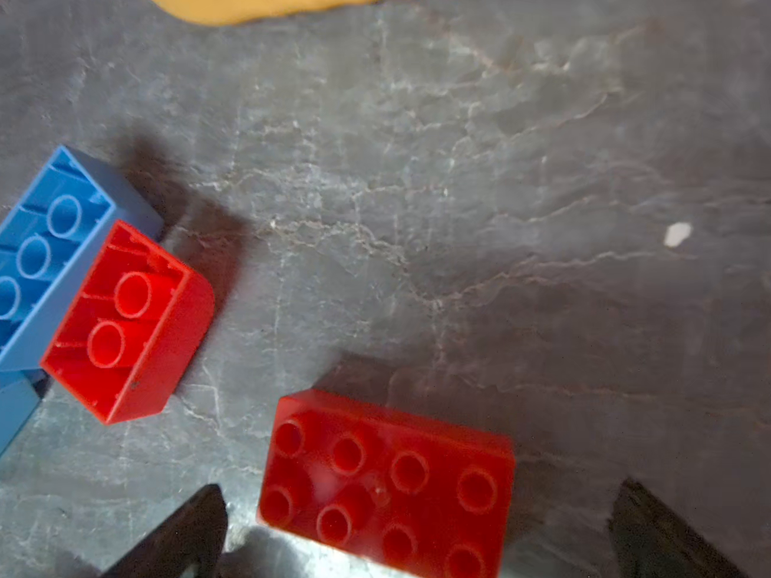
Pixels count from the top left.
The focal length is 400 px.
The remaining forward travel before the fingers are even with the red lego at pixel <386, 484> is 0.2 in.
